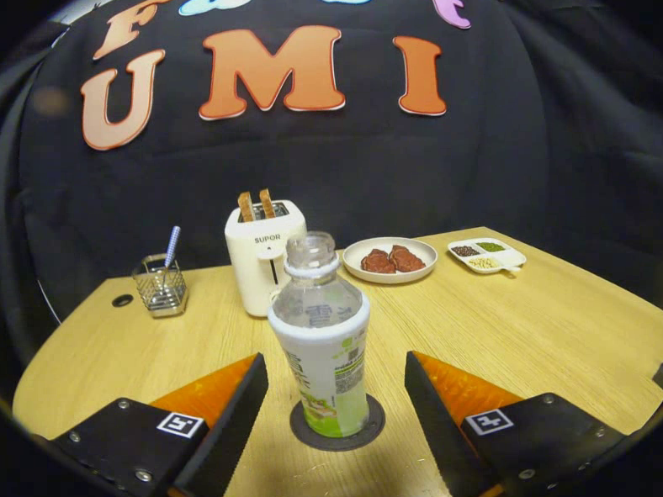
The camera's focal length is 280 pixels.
Measured point to point, the wooden table @ (548, 325) and the bottle @ (321, 334) are 40.5 centimetres apart.
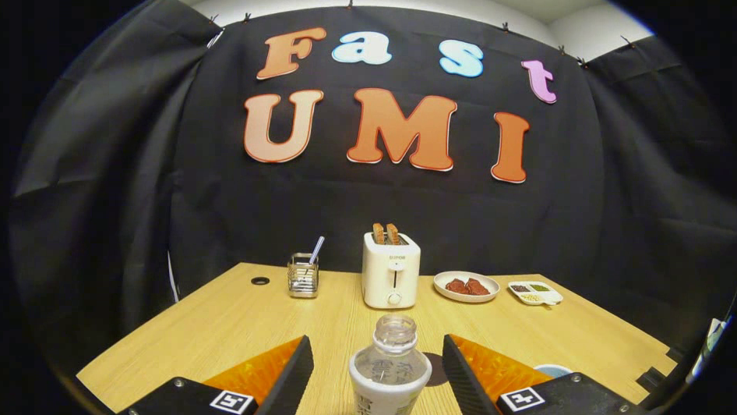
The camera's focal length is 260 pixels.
Measured point to point, the surface at (544, 203) and the tabletop @ (215, 322) are 118.9 centimetres apart.
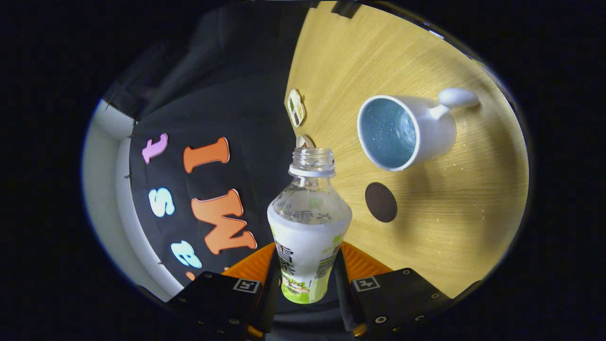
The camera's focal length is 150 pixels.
Measured point to point, the cup @ (402, 132) and the uncapped bottle @ (308, 227) are 24.1 centimetres apart.
